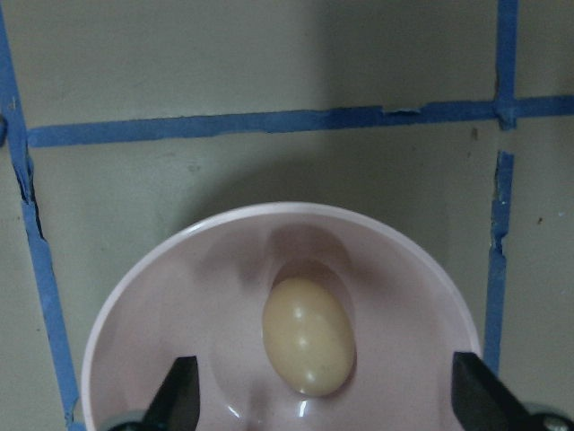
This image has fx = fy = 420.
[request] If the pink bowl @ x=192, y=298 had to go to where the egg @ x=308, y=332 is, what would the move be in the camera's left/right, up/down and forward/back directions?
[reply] Right: 0.056 meters, down: 0.013 meters, back: 0.013 meters.
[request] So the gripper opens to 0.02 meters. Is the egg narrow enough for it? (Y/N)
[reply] N.
